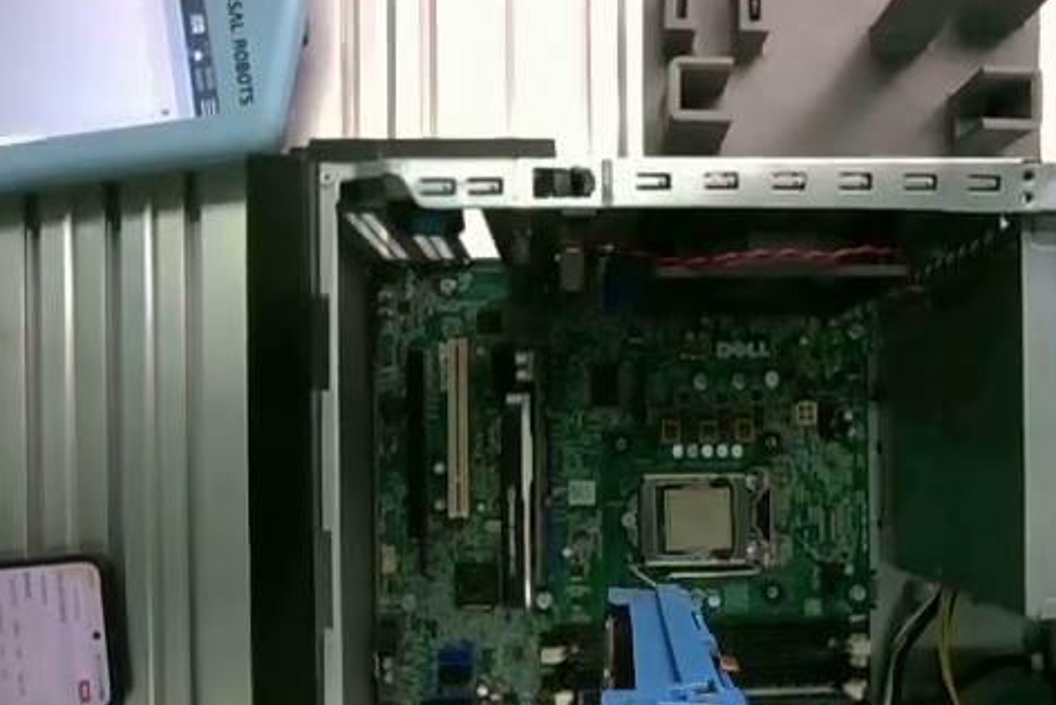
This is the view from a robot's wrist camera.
Prompt: In terms of width, is the square chip socket smaller than 2 cm? Answer yes or no.
Response: no

Prompt: In the picture, is the phone further left or further right than the square chip socket?
Response: left

Prompt: Could you check if the phone is to the left or right of the motherboard located at <582, 446> in this image?
Response: left

